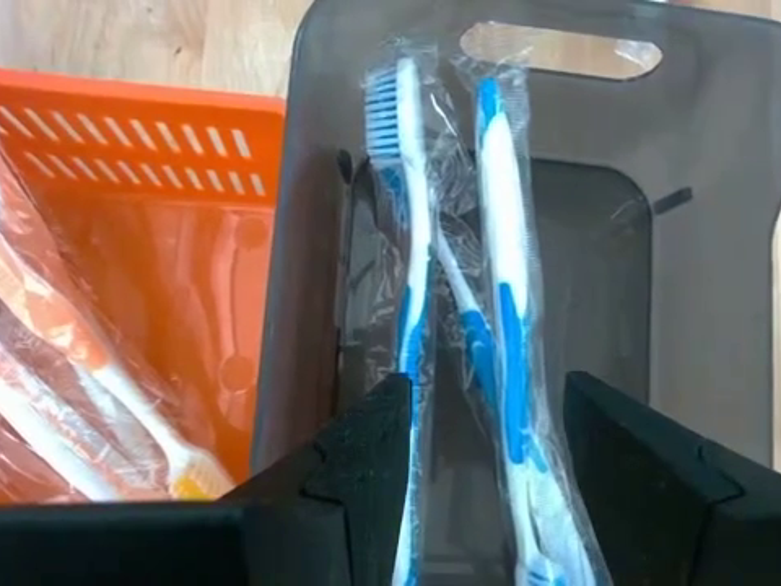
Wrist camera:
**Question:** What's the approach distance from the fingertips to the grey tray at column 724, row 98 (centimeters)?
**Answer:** 6.7 cm

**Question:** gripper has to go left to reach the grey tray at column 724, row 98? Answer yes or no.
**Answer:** no

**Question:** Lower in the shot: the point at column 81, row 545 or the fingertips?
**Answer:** the point at column 81, row 545

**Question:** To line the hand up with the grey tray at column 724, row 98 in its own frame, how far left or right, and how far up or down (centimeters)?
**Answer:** right: 7.4 cm / up: 5.8 cm

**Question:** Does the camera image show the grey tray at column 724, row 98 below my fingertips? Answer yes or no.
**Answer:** no

